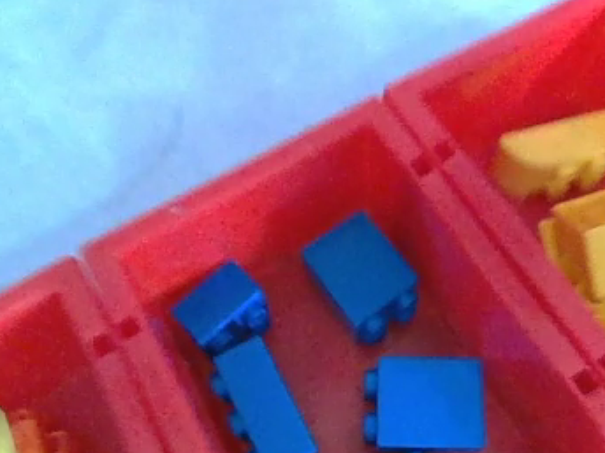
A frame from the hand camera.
**Question:** With the camera looking straight north, which compass direction, west or east, leads from the blue lego at (x=357, y=267) toward the yellow lego at (x=554, y=155)?
**Answer:** East.

**Question:** Tap the blue lego at (x=357, y=267) on its side farthest from the yellow lego at (x=554, y=155). Does it scoot right or left as the camera sees it?
**Answer:** Right.

